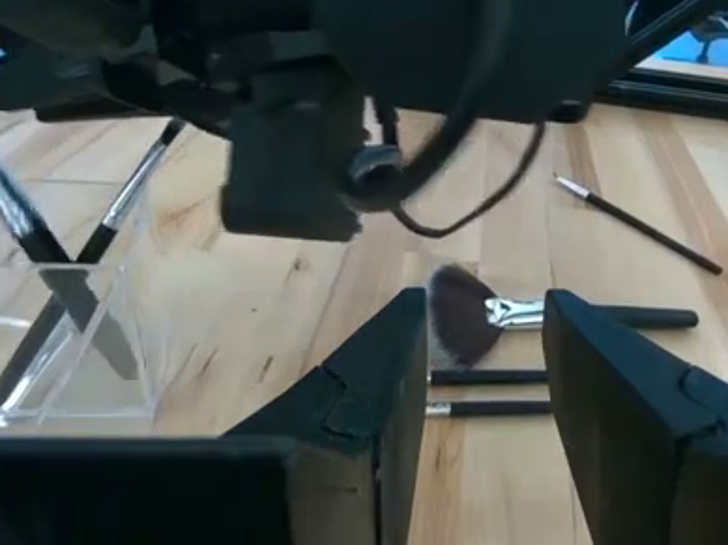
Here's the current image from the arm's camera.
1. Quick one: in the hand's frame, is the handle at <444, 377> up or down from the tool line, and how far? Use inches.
4.5in down
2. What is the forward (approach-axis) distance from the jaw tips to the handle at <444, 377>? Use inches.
5.8in
